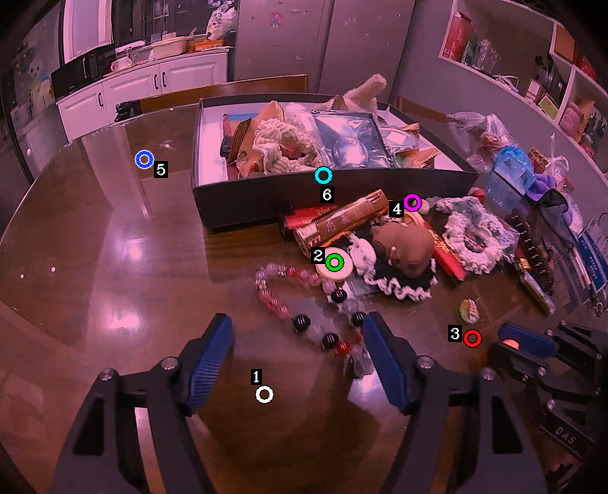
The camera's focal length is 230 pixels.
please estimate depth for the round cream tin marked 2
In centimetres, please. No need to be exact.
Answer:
15
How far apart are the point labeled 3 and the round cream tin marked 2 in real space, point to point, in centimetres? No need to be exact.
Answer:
13
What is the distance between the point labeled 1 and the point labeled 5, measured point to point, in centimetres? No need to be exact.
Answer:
28
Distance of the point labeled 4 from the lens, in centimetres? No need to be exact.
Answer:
22
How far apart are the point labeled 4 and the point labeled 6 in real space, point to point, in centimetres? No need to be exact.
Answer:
12
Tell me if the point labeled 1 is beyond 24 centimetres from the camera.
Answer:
nope
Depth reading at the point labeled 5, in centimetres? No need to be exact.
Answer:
22
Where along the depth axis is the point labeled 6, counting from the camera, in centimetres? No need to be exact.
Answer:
16
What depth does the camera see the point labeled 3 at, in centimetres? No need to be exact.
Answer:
14
